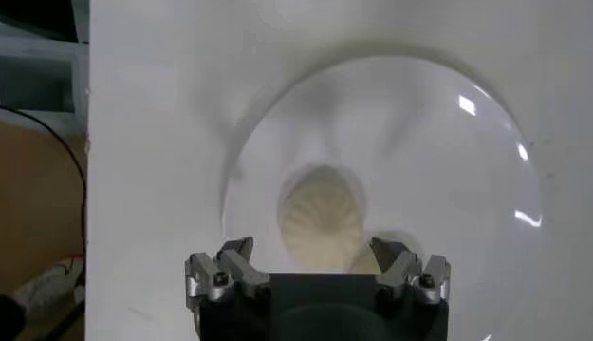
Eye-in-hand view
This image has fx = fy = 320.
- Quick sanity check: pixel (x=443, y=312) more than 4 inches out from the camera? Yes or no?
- yes
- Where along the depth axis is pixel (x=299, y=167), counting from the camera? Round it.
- Its depth is about 30 centimetres.
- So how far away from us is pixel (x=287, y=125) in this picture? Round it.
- 29 centimetres.
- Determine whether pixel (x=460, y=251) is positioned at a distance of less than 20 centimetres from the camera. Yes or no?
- no
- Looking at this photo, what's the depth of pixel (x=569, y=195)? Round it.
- It's roughly 34 centimetres from the lens.
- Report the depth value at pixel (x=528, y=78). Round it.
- It's roughly 33 centimetres from the lens.
